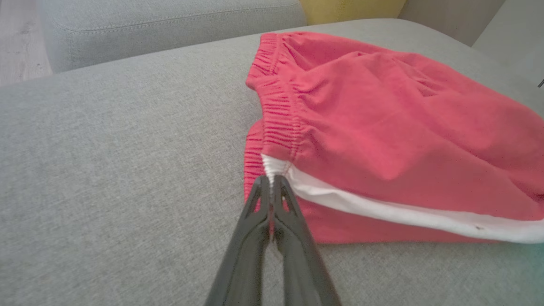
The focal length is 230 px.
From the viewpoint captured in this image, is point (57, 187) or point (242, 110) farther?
point (242, 110)

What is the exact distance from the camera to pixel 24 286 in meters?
0.097

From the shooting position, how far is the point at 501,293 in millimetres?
134

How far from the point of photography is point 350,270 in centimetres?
12.5

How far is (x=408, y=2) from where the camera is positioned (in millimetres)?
706

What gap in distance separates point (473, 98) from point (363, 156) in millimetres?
127

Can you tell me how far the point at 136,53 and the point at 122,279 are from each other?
0.409 metres

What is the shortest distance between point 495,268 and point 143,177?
0.239 m

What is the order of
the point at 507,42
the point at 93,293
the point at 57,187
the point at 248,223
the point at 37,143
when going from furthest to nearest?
1. the point at 507,42
2. the point at 37,143
3. the point at 57,187
4. the point at 93,293
5. the point at 248,223

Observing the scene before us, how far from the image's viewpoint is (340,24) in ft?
1.369

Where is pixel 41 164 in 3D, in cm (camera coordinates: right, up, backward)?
(-14.8, -0.7, -14.0)

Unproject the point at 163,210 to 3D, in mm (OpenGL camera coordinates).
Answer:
(-63, -33, -130)

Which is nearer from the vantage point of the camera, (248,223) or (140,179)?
(248,223)

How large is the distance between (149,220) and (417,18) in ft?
2.954

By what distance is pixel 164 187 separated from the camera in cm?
14.0

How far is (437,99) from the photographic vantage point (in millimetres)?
176

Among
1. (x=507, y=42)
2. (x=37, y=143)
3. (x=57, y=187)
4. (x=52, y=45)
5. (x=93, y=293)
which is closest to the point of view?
(x=93, y=293)

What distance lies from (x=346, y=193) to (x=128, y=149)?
0.144 meters

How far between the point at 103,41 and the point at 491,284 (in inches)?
21.48

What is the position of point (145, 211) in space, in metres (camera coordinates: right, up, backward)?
(-0.073, -0.034, -0.128)

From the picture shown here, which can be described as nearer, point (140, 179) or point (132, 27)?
point (140, 179)

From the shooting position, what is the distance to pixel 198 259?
4.59 inches

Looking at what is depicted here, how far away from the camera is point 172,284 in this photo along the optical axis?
0.108 meters
